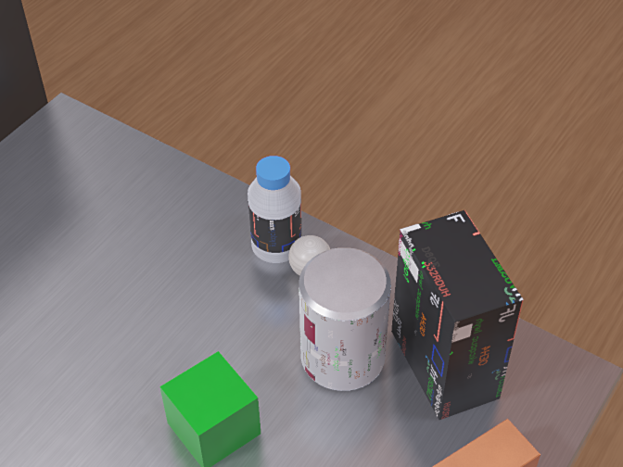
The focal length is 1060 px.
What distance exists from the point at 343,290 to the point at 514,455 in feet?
0.61

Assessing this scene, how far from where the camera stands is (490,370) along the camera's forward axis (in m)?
0.86

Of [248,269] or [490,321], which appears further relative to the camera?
[248,269]

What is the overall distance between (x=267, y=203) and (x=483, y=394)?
0.825 feet

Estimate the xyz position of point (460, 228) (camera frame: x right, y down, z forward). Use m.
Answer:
(0.118, -0.004, 0.841)

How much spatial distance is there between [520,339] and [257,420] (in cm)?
25.1

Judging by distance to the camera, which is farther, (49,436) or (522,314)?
(522,314)

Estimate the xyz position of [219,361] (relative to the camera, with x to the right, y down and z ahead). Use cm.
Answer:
(-7.5, 10.4, 86.0)

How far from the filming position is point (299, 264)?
37.92 inches

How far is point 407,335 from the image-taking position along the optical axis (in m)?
0.90

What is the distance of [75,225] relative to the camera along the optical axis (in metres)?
1.03

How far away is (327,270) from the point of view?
33.59 inches

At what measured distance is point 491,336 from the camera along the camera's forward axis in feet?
2.68

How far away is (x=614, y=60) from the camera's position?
2252 millimetres

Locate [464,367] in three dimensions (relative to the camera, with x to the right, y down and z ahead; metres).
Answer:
(0.121, 0.106, 0.836)

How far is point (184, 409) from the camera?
832 mm

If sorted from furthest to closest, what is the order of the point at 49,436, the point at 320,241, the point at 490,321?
the point at 320,241, the point at 49,436, the point at 490,321

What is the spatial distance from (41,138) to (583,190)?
119.8 cm

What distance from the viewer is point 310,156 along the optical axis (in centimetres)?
207.0

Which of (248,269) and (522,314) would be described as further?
(522,314)

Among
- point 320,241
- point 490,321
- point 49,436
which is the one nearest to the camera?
point 490,321

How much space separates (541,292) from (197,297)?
1010 mm

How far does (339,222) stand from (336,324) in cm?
112.8
